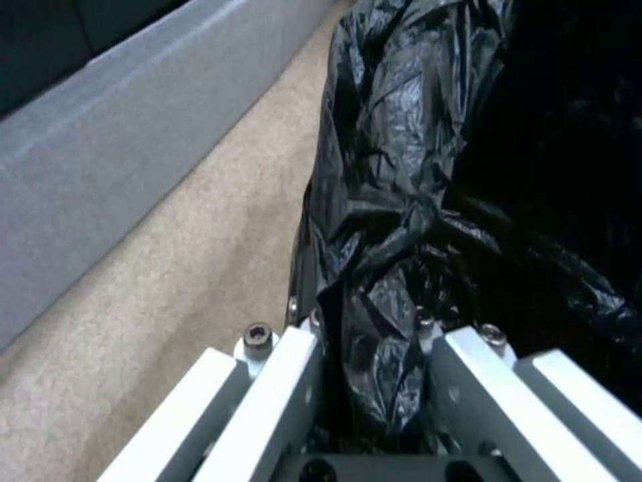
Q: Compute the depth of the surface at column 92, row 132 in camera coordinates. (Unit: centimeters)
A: 37.5
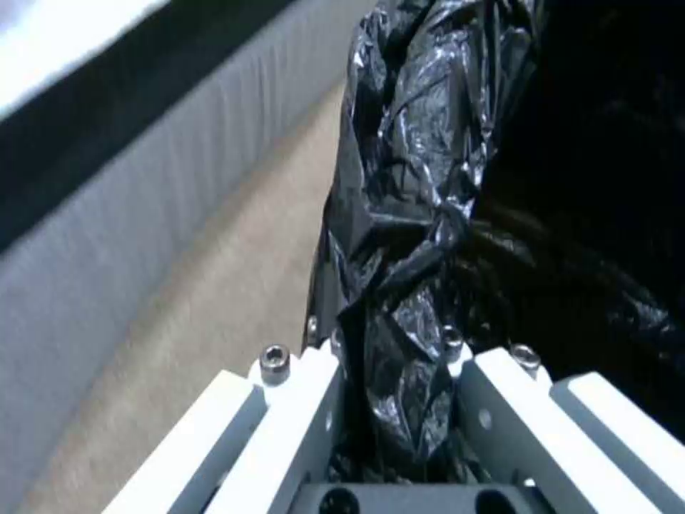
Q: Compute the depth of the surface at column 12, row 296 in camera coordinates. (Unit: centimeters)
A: 28.7
